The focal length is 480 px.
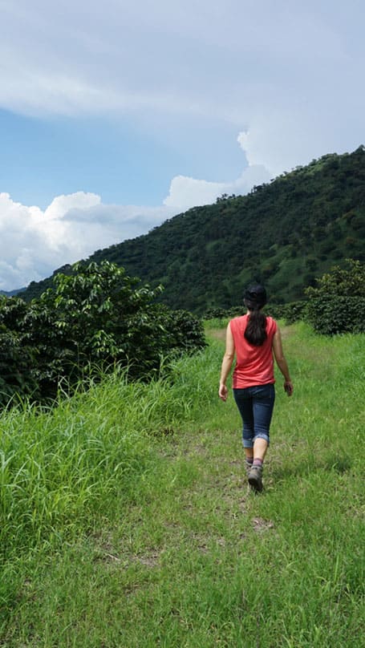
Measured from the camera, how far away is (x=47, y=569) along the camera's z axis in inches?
121

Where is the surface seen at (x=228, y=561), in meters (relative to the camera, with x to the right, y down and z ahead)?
(0.29, 1.53, 3.08)

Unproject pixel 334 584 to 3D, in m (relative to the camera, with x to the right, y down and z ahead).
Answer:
(0.86, 1.48, 2.71)

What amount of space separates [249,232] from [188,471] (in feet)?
226

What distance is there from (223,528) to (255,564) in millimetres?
548

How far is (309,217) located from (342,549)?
64.8 m

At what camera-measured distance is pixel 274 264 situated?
194ft

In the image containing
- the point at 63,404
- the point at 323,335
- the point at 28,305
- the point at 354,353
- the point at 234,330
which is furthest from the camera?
the point at 323,335

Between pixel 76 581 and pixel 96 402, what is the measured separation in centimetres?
317

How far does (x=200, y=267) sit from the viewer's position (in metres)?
66.8

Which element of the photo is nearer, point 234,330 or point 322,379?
point 234,330

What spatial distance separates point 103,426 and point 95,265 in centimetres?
404

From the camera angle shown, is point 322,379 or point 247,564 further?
point 322,379

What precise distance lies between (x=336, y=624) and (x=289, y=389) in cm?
231

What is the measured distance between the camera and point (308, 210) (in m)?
66.1

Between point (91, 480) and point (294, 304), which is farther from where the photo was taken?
point (294, 304)

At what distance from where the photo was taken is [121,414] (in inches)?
236

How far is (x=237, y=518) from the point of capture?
3.73m

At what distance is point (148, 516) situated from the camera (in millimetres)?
3742

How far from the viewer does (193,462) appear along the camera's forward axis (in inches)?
193

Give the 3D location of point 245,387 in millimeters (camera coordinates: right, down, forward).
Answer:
(565, 576, 4316)

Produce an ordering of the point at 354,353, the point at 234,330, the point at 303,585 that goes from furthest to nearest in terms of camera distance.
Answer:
the point at 354,353
the point at 234,330
the point at 303,585

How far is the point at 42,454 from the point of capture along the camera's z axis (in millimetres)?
4078
